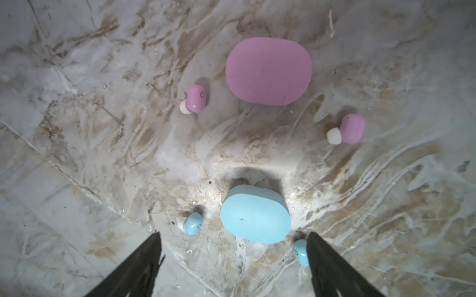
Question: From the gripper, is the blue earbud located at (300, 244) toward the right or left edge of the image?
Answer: right

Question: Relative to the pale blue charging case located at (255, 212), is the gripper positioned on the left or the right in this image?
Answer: left

